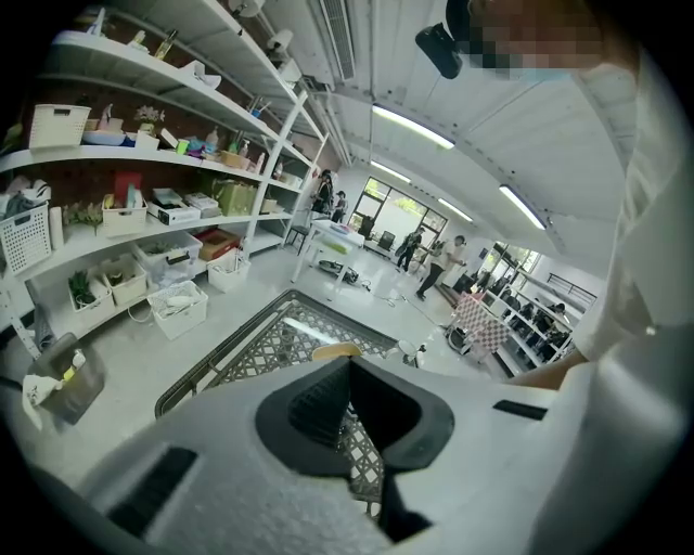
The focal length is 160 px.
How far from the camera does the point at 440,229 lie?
4735 mm

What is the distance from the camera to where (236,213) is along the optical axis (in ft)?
4.226

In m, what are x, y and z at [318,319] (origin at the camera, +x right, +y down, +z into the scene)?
(-0.110, 0.160, 0.602)

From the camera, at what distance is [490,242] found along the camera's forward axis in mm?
4353

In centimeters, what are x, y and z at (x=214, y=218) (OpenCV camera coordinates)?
(-104.9, -46.4, 104.2)

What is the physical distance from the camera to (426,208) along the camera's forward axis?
15.341 ft

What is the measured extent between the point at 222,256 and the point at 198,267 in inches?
12.12

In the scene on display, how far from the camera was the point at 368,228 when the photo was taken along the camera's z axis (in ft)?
17.266

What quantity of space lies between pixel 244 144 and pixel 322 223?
3.570 feet

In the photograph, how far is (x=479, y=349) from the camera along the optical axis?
6.608ft

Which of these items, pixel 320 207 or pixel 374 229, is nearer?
pixel 320 207

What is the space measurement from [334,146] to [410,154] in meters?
2.049

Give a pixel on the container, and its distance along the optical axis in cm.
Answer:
(331,349), 45.6 cm

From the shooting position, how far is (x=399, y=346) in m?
0.506

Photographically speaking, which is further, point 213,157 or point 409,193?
point 409,193

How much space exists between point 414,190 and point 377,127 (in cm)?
248.7

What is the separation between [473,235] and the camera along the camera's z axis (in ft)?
14.739

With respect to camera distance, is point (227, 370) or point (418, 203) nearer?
point (227, 370)
